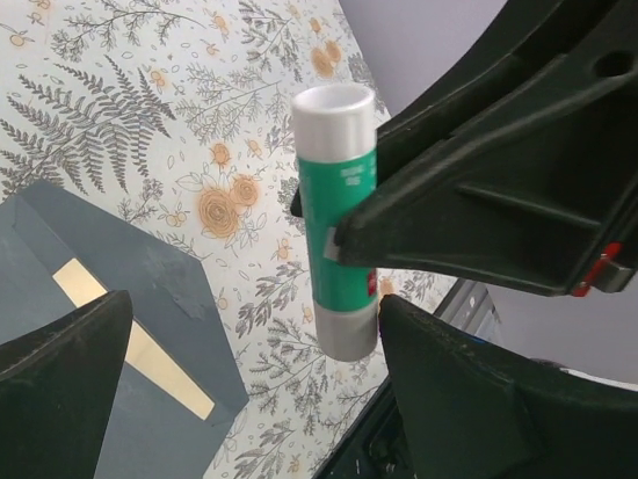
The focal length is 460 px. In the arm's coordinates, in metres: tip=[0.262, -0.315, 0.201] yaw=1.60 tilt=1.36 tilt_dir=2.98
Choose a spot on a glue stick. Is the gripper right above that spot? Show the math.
Glue stick: pixel (332, 115)
Where the gripper would land: (253, 302)
Offset right in the image ≈ -0.031 m, ignoring height (the point only appears right of the landing spot because of the viewpoint)
Offset up in the image ≈ 0.023 m
Image right, in the arm's axes = (cos(yaw), sin(yaw)) = (cos(1.60), sin(1.60)) = (-0.029, 1.000)
Image up, in the arm's axes = (-sin(yaw), cos(yaw)) = (-1.000, -0.029)
Move = offset right × image right + offset up × image up = -0.031 × (-0.029, 1.000) + 0.023 × (-1.000, -0.029) = (-0.022, -0.032) m
Goal = tip + move = (0.262, -0.315) + (-0.022, -0.032) = (0.240, -0.347) m
Length of the move = √((-0.022)² + (-0.032)²) = 0.039 m
Lined up (within 0.02 m)? 0.039 ≥ 0.02, so no
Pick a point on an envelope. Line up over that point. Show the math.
Envelope: pixel (46, 252)
Where the gripper would land: (253, 302)
Offset right in the image ≈ -0.018 m
Offset up in the image ≈ 0.066 m
Image right, in the arm's axes = (cos(yaw), sin(yaw)) = (cos(1.60), sin(1.60)) = (-0.029, 1.000)
Image up, in the arm's axes = (-sin(yaw), cos(yaw)) = (-1.000, -0.029)
Move = offset right × image right + offset up × image up = -0.018 × (-0.029, 1.000) + 0.066 × (-1.000, -0.029) = (-0.065, -0.020) m
Goal = tip + move = (0.262, -0.315) + (-0.065, -0.020) = (0.197, -0.335) m
Length of the move = √((-0.065)² + (-0.020)²) = 0.068 m
Lined up before moving (within 0.02 m)? 0.068 ≥ 0.02, so no
